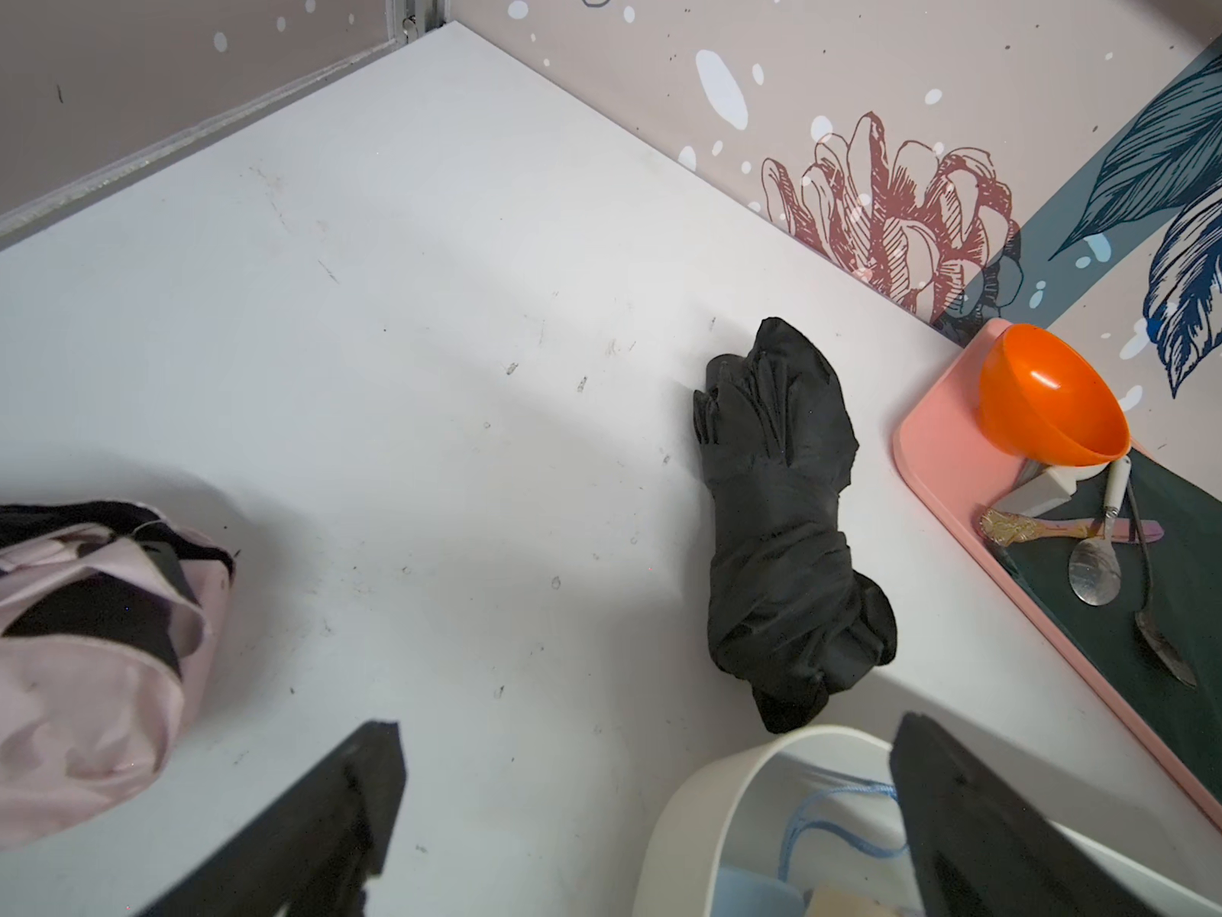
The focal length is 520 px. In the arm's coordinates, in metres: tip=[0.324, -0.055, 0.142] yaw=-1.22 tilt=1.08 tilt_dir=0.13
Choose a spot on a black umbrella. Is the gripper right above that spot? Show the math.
Black umbrella: at (784, 522)
Where the gripper would land: (523, 769)
Error right in the image ~ 0.098 m
Error up in the image ~ 0.091 m
Image right, in the arm's axes = (cos(yaw), sin(yaw)) = (cos(-1.22), sin(-1.22)) = (0.344, -0.939)
Image up, in the arm's axes = (-sin(yaw), cos(yaw)) = (0.939, 0.344)
Move = error right * image right + error up * image up = 0.098 * (0.344, -0.939) + 0.091 * (0.939, 0.344) = (0.119, -0.061) m
Goal = tip + move = (0.324, -0.055) + (0.119, -0.061) = (0.443, -0.116) m
Distance to move = sqrt(0.119**2 + (-0.061)**2) = 0.134 m
Lined up (within 0.02 m)? 0.134 >= 0.02, so no
